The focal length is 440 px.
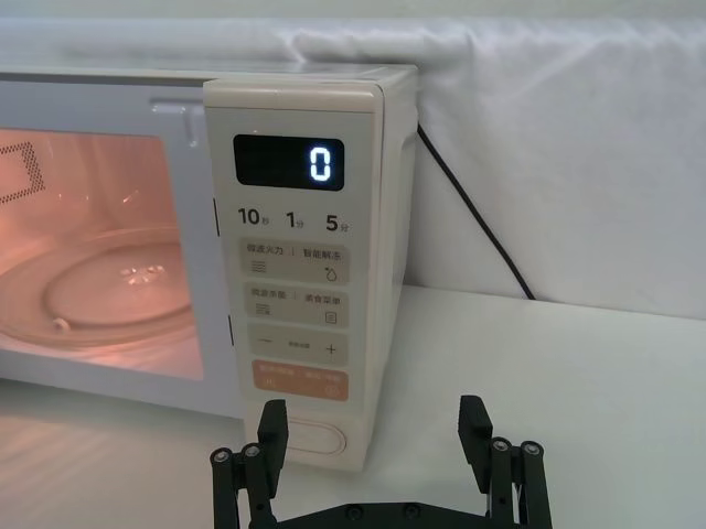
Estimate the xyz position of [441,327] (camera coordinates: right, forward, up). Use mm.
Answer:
(97, 470, -65)

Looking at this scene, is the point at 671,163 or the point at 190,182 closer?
the point at 190,182

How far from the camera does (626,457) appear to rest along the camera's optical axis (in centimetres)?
32.2

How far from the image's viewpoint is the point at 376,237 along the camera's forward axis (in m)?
0.21

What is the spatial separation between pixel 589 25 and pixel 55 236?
0.61 m

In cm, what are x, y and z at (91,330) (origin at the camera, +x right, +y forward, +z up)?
(-22.2, 36.6, -5.3)

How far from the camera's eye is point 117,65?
0.48m

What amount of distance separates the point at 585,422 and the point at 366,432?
0.20 m

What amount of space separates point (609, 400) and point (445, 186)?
0.866 ft

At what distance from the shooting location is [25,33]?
0.51 m

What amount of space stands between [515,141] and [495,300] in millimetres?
187

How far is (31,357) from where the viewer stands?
34.6 cm

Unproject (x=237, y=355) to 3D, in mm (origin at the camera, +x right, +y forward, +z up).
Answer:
(-68, 259, -53)

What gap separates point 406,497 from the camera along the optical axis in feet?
0.96

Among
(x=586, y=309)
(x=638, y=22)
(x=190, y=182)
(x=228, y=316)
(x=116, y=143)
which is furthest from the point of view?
(x=116, y=143)

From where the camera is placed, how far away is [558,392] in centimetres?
38.3

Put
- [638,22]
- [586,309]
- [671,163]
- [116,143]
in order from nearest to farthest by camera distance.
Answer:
[638,22] → [671,163] → [586,309] → [116,143]

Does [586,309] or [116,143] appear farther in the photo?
[116,143]

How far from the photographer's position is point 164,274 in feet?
1.45

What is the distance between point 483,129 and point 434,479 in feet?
1.09

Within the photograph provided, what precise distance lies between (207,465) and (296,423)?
0.09 m

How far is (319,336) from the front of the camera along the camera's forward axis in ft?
0.79
